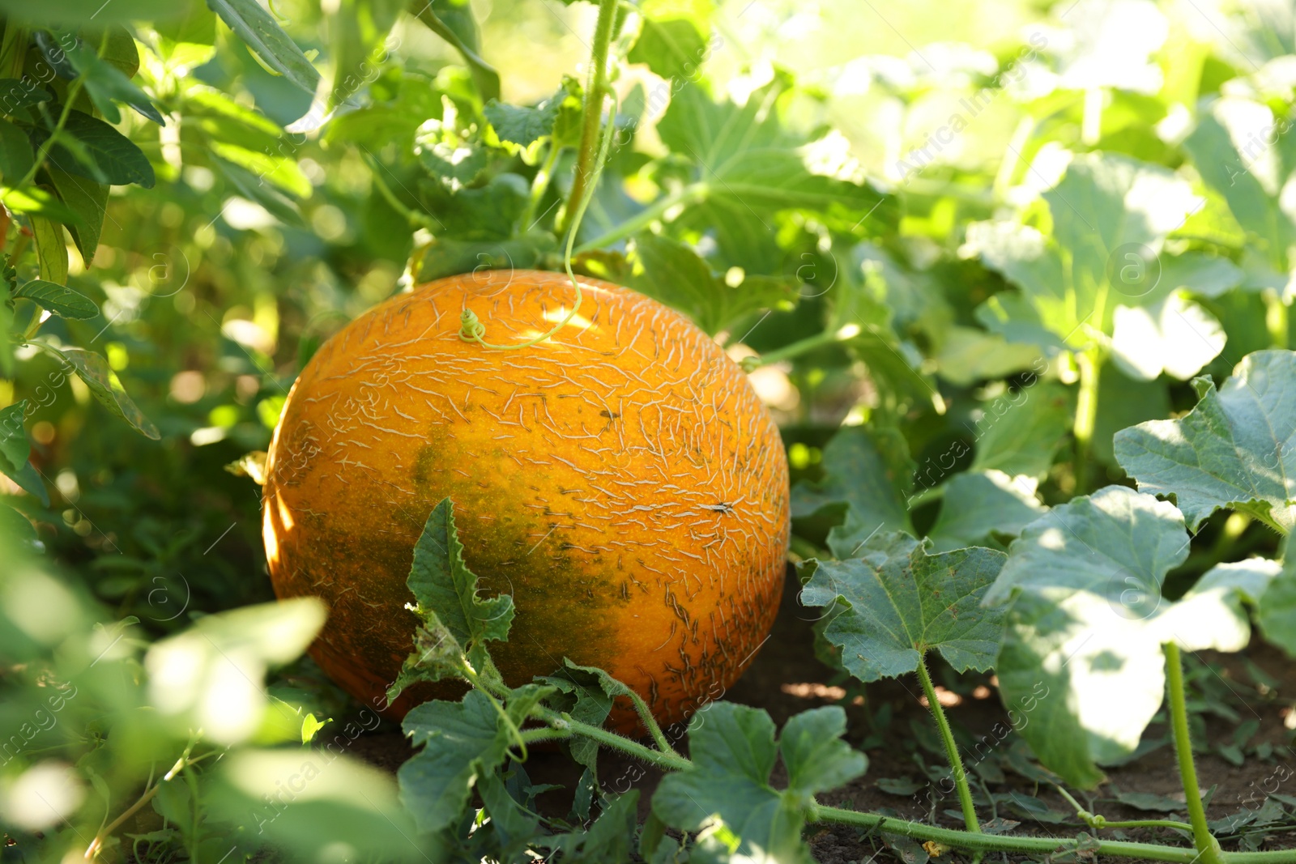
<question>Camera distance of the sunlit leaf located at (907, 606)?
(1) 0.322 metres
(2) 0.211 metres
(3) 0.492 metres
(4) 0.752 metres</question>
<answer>(3)</answer>
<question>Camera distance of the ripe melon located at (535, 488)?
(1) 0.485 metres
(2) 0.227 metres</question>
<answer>(1)</answer>
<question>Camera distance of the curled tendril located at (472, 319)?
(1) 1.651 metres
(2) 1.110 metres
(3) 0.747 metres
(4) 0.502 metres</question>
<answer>(4)</answer>
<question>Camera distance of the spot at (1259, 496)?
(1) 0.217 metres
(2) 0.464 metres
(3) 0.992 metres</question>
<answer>(2)</answer>
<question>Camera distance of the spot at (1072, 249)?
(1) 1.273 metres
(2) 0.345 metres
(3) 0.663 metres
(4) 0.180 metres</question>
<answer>(3)</answer>
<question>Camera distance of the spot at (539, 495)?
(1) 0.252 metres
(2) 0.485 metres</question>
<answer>(2)</answer>
